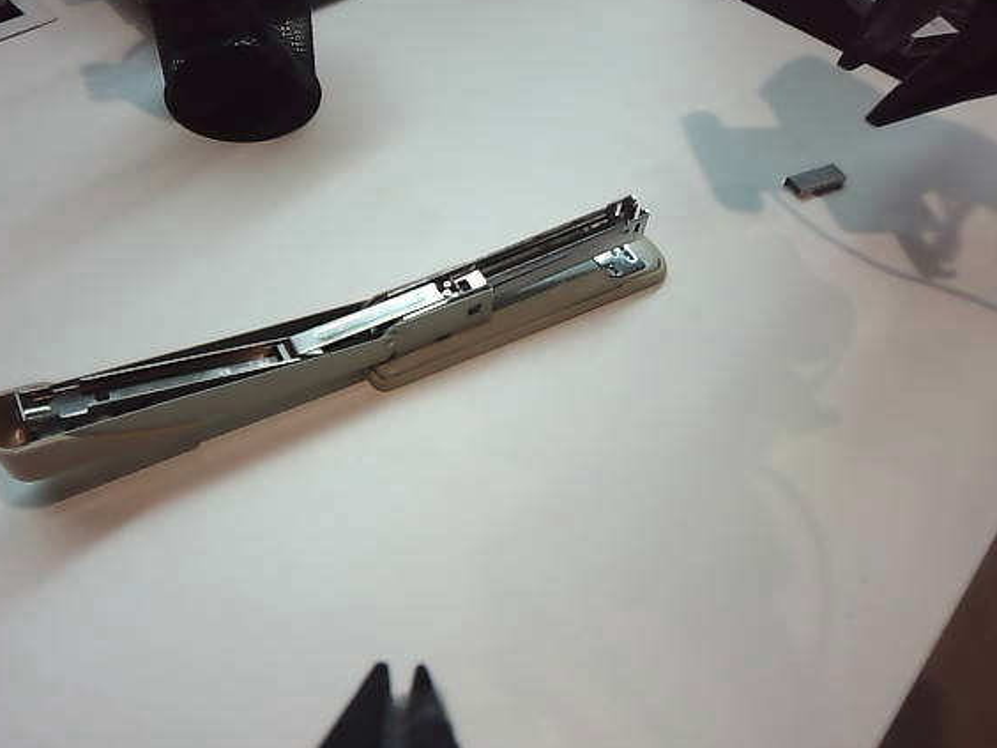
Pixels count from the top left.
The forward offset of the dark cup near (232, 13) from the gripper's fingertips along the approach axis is 35.4 cm.
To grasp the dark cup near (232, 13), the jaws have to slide left.
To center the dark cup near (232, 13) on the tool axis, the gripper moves 11.1 cm to the left and 4.3 cm up.
